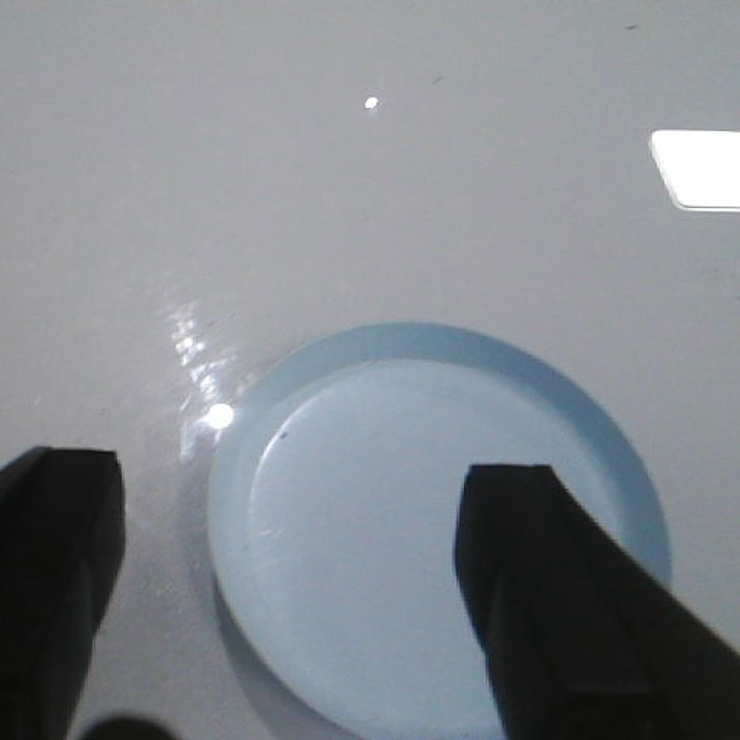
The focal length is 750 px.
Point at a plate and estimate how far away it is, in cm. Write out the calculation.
Location: (347, 450)
Edge pixels: (266, 664), (569, 381)
Span in the image = √((569 - 266)² + (664 - 381)²) = 415 px
Physical span ≈ 18.2 cm
Distance from the camera = focal length × physical span / span in the image = 750 × 18.2 / 415 = 32.9 cm
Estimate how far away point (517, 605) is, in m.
0.085
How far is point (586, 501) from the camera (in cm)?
33.3
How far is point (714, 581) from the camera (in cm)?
31.3
